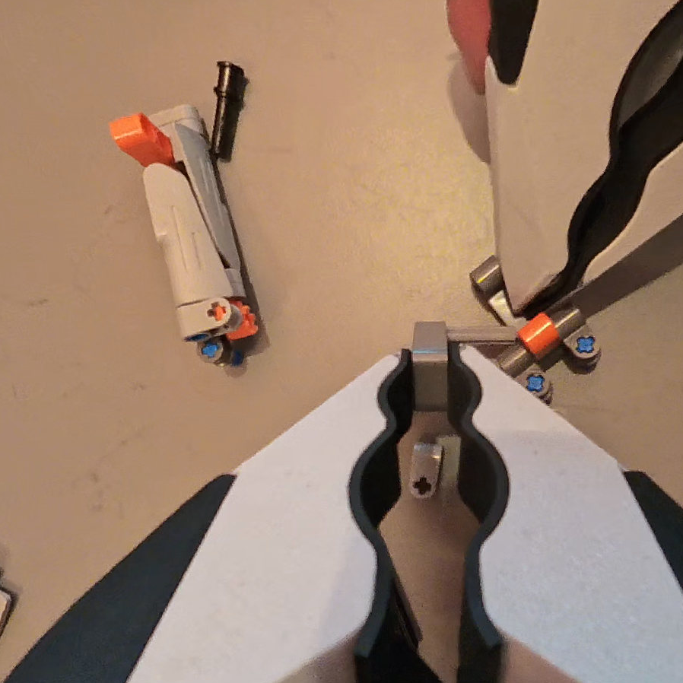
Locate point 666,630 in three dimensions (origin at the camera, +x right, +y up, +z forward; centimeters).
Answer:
(3.8, -3.3, 6.2)

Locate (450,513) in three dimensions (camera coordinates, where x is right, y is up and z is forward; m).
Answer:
(0.033, -0.051, 0.170)

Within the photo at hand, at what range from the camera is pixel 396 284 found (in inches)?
6.98

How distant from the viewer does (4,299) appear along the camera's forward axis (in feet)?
0.671

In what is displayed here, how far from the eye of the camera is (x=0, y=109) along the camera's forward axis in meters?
0.207

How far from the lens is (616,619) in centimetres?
6.4

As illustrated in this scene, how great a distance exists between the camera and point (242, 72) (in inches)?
7.28

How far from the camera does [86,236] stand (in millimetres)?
199

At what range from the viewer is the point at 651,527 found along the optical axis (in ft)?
0.251

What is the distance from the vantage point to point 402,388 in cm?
12.4

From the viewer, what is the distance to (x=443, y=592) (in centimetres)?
17.0

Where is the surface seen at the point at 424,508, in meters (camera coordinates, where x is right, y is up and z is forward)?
(0.026, -0.050, 0.172)
